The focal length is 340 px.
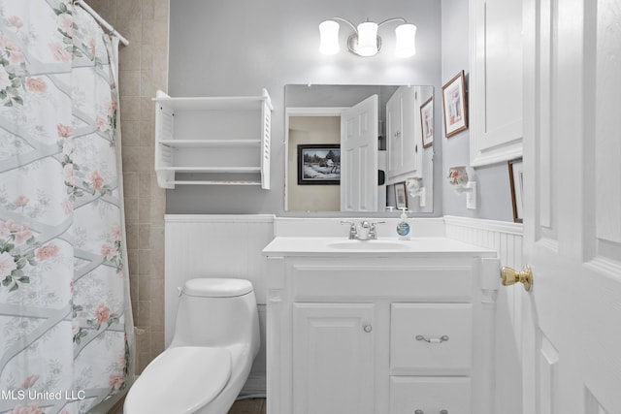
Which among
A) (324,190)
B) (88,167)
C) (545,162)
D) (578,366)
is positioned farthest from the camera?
(324,190)

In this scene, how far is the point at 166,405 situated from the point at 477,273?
3.96 ft

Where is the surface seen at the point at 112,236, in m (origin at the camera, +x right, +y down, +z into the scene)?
(-0.99, 0.15, 1.71)

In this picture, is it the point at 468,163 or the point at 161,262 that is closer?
the point at 468,163

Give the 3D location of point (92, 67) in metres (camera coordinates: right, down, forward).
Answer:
(-1.03, -0.66, 1.61)

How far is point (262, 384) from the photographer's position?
1908mm

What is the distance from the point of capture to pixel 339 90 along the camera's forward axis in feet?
6.30

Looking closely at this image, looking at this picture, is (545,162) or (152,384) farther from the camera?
(152,384)

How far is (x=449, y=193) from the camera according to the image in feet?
6.03

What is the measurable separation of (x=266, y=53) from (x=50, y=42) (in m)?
1.03

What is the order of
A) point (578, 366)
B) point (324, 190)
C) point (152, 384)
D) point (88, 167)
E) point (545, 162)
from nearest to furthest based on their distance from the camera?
point (578, 366)
point (545, 162)
point (152, 384)
point (88, 167)
point (324, 190)

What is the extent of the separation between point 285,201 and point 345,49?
0.93 m

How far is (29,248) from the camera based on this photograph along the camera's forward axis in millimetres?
1144

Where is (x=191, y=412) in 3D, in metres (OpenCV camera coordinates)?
(-0.39, 0.67, 1.11)

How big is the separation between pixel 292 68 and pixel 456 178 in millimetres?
1087

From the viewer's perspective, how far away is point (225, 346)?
5.39ft

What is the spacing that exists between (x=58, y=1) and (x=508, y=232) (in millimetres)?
1857

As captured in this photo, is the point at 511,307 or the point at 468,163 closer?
the point at 511,307

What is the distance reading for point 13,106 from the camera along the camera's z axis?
43.6 inches

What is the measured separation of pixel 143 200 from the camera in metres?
1.94

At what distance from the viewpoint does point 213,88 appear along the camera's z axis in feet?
6.43

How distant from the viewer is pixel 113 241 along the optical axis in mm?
1712

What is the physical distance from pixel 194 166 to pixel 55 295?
0.95m
